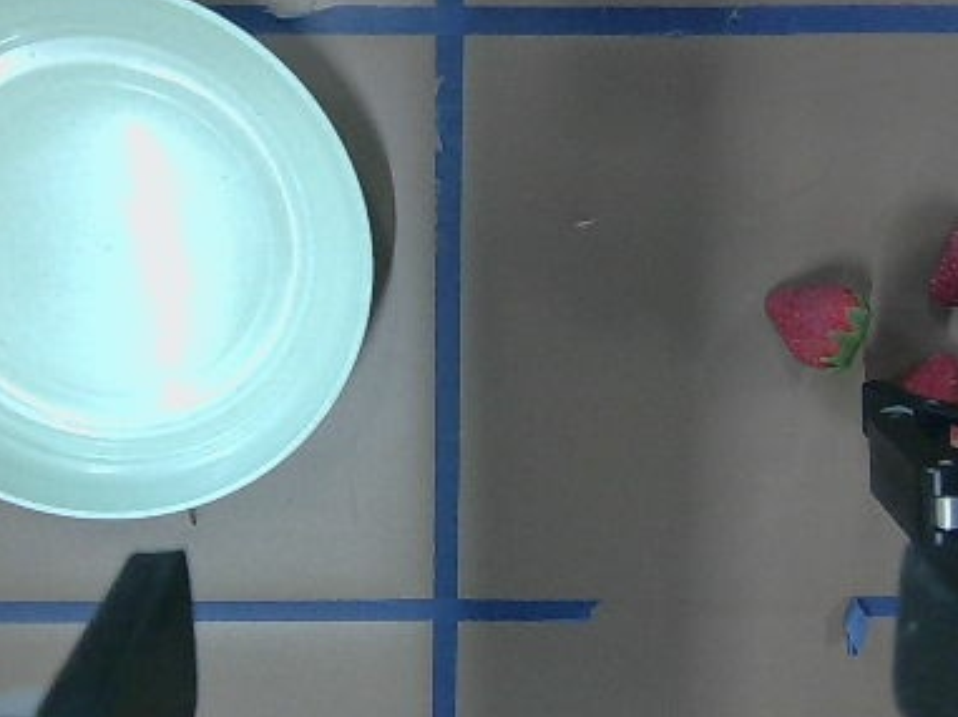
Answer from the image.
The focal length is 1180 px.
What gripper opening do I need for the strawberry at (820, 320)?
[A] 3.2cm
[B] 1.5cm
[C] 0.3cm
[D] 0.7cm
A
